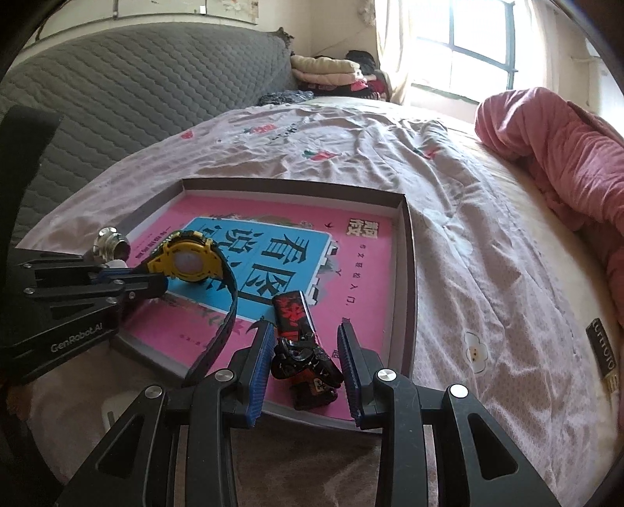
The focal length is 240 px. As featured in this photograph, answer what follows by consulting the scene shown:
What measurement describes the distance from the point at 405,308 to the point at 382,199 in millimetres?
144

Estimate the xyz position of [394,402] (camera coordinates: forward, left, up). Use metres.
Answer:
(0.061, -0.026, -0.040)

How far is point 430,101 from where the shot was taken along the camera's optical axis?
1.897m

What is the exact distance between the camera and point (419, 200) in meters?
0.282

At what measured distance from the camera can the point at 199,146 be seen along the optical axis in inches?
19.53

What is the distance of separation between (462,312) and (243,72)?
4.575 feet

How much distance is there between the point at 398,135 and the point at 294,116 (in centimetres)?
34.2

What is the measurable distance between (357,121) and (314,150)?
0.938 ft

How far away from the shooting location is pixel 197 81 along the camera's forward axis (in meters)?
0.711

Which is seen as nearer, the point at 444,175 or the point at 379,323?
the point at 379,323

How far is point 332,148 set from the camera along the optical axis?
1.407 ft

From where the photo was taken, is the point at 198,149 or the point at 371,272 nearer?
the point at 371,272

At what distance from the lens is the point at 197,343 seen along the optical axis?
0.468 ft

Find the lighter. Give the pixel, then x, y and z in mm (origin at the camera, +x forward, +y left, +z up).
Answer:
(292,316), at (145, 9, -30)

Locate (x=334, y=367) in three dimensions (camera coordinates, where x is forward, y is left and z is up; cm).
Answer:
(10.3, -1.2, -4.6)

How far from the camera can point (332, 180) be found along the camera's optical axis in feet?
1.073

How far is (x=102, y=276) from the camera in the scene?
11.5 centimetres

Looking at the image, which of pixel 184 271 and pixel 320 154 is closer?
pixel 184 271
